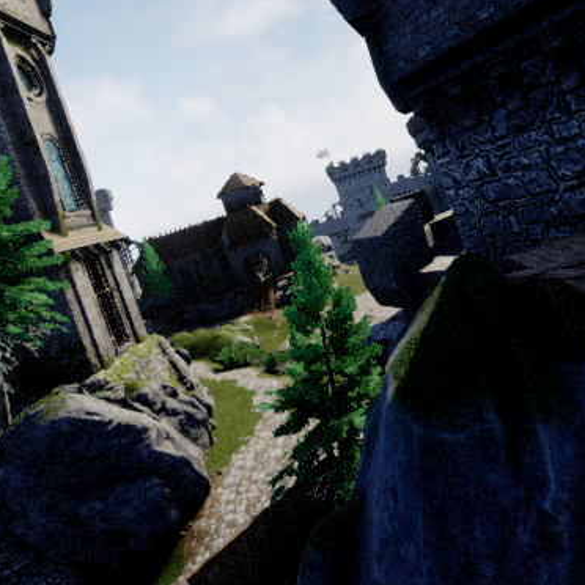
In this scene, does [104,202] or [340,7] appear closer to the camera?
[340,7]

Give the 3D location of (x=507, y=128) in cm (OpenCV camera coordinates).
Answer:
(351, -268, 745)

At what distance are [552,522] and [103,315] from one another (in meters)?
24.0

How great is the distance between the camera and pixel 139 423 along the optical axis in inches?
823

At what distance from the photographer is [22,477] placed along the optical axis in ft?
63.5

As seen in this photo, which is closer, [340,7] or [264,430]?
[340,7]

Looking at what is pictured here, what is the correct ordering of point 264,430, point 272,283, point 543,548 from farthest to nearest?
point 272,283, point 264,430, point 543,548

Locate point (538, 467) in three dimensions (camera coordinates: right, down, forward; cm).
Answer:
(288, 199, 583)

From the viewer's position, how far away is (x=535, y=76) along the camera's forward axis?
21.7ft

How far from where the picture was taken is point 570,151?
6631 millimetres

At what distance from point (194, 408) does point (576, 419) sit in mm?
21695

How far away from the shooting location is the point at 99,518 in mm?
20178

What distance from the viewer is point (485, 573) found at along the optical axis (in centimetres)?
616

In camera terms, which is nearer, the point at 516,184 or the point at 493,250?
the point at 516,184

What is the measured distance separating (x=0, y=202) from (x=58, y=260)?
2.93 m

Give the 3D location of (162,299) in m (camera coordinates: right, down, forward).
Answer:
(-14.95, 0.13, 64.89)

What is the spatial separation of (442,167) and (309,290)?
911 cm

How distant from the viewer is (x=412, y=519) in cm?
701

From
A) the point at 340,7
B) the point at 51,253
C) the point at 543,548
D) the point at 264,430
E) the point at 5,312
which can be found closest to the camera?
the point at 543,548

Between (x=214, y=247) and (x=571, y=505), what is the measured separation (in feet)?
204

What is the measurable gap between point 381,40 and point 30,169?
20439 millimetres

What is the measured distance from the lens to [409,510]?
7.08m

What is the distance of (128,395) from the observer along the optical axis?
2448 centimetres
